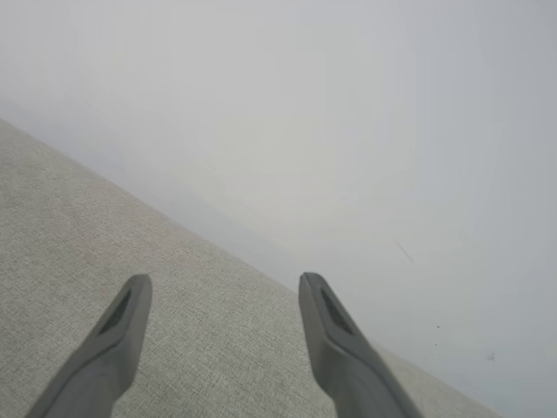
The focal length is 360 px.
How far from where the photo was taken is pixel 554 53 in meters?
0.32

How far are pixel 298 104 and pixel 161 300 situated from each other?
0.843 ft

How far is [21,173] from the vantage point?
30.0 centimetres

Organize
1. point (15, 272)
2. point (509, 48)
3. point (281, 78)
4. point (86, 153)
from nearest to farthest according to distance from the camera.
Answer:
1. point (15, 272)
2. point (509, 48)
3. point (281, 78)
4. point (86, 153)

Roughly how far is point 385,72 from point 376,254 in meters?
0.20

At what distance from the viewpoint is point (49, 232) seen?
0.832ft

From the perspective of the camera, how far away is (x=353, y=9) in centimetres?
34.7

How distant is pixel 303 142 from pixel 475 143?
16.1cm

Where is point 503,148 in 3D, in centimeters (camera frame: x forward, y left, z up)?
(35.6, -19.8, 5.3)

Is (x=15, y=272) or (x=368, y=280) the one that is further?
(x=368, y=280)

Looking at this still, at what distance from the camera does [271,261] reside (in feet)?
1.61

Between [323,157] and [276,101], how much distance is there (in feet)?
0.27

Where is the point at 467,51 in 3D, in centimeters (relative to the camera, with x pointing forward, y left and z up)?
(33.4, -15.8, 13.3)

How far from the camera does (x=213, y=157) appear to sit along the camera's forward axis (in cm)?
45.7

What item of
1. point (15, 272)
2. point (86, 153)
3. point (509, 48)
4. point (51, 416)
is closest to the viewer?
point (51, 416)

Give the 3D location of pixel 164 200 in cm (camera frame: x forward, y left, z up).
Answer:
(50.4, 16.5, 1.3)

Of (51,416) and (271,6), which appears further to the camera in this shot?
(271,6)

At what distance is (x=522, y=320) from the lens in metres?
0.42

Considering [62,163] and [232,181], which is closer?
[62,163]

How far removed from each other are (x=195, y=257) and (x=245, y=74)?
21.7cm

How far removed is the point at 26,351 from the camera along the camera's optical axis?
0.563ft

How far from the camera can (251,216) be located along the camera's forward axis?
0.47m

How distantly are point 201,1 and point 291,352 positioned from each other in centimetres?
36.1
